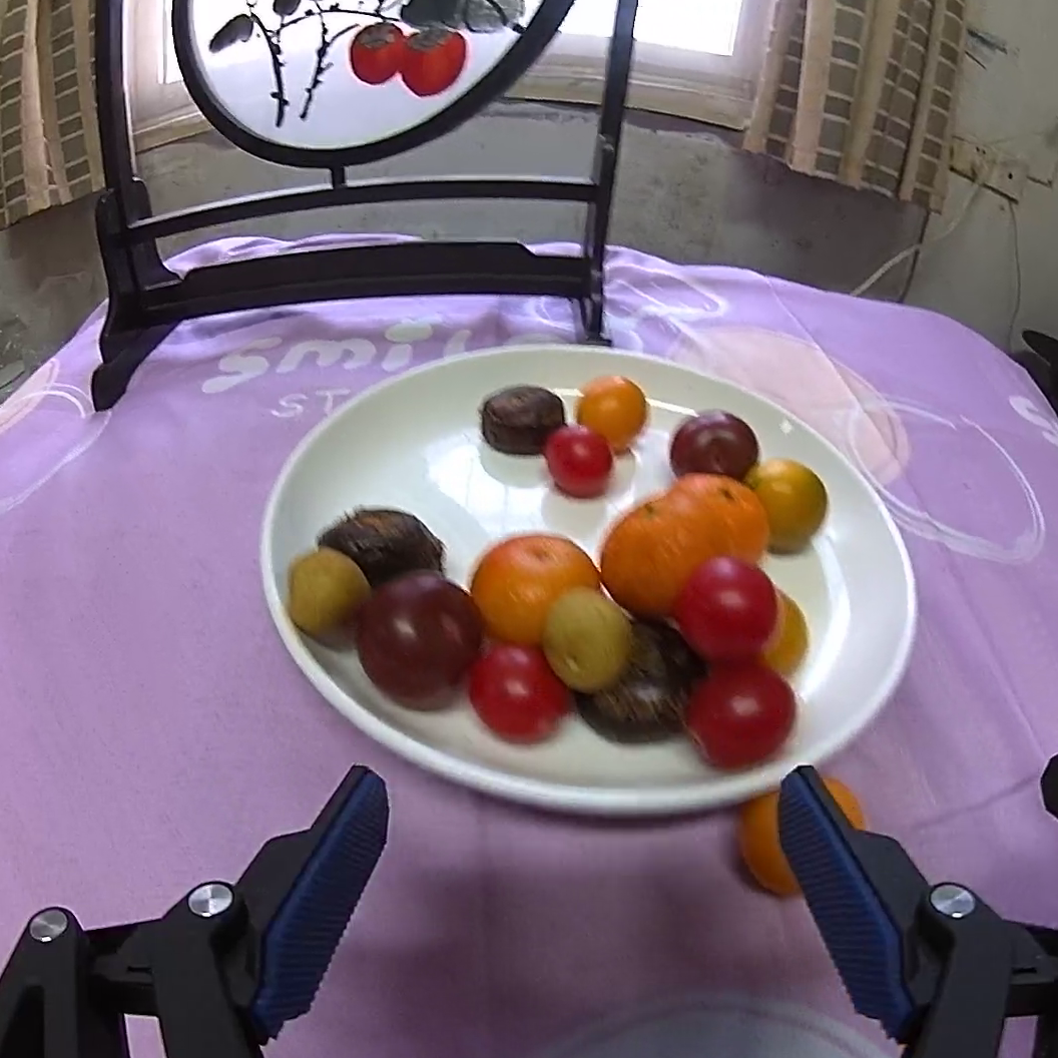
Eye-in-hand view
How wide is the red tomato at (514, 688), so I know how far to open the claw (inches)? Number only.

1.0

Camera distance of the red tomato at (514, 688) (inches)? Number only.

6.8

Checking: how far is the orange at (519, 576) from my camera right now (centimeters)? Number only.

19.1

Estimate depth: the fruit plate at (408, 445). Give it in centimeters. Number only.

27.2

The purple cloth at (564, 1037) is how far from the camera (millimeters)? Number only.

139

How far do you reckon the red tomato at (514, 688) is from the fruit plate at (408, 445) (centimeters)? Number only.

15.5

